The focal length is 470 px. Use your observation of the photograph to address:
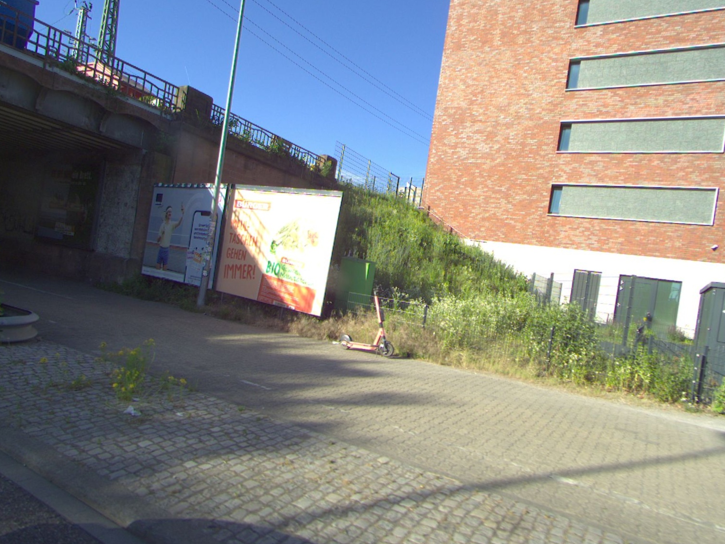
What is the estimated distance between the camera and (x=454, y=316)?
10.4 meters

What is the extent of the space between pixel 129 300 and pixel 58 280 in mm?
4473

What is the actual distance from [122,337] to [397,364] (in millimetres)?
4481

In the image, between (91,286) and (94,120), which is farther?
(91,286)

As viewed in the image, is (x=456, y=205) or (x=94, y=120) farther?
(x=456, y=205)

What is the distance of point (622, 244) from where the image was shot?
69.4 feet

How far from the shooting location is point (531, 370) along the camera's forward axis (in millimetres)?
7951

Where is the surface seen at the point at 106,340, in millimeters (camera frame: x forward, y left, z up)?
(7356, 3855, -1004)

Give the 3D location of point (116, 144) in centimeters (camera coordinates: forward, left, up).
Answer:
(1510, 750, 374)

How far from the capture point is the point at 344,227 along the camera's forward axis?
1846 centimetres

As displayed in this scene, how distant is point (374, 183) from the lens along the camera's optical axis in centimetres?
2896

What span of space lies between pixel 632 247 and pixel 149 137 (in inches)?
787

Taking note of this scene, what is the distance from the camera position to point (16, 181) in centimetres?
1969

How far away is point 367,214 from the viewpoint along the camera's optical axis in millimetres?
19622

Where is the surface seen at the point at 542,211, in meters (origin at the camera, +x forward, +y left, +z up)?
(23.25, -9.01, 2.90)

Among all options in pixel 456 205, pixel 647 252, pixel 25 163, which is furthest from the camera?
pixel 456 205

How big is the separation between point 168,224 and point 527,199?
56.3 ft

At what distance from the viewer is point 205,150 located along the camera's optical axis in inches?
636

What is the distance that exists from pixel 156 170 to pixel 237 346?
9029 millimetres

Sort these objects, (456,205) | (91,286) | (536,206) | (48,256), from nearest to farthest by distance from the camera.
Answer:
1. (91,286)
2. (48,256)
3. (536,206)
4. (456,205)

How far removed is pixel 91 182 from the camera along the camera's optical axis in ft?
53.7

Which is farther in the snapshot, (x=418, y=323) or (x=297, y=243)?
(x=297, y=243)

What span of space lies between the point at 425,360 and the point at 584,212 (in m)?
17.3
